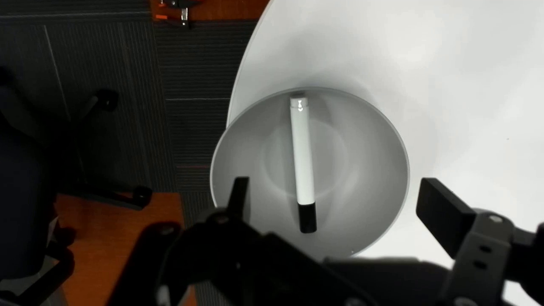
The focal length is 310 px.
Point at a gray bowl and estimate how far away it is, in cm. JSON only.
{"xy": [359, 156], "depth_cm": 32.2}
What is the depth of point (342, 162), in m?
0.334
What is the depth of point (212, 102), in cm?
104.6
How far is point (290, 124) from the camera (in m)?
0.318
